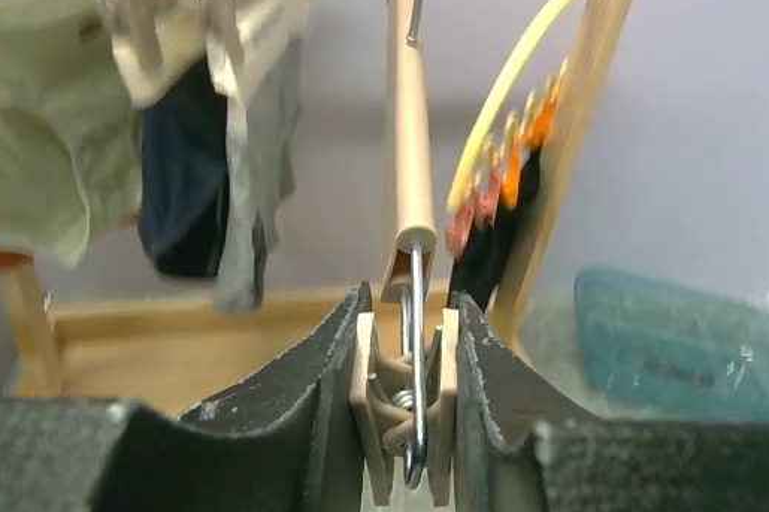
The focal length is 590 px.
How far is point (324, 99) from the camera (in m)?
0.70
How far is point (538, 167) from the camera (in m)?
0.65
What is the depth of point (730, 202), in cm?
93.4
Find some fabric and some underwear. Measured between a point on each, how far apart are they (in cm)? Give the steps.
Fabric: at (50, 121), depth ~ 41.3 cm
Underwear: at (269, 173), depth ~ 54.2 cm
Offset in the image plane ~ 12.3 cm
Depth offset = 54.2 - 41.3 = 12.9 cm
Total distance = sqrt(offset in the image plane**2 + depth offset**2) = sqrt(12.3**2 + 12.9**2) = 17.8 cm
